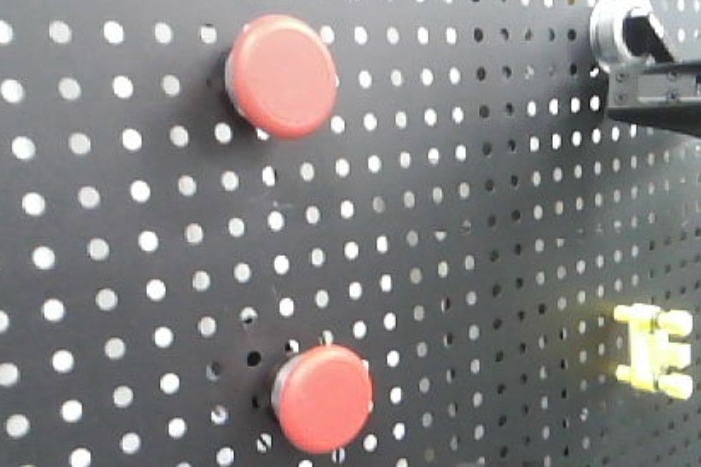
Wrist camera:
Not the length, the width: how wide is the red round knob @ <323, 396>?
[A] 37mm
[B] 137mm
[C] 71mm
[A] 37mm

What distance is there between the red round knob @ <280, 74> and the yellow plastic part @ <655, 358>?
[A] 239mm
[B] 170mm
[A] 239mm

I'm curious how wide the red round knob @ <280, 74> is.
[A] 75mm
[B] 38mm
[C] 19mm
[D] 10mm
[B] 38mm

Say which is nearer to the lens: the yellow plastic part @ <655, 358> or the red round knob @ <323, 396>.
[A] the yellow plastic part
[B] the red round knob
[B] the red round knob

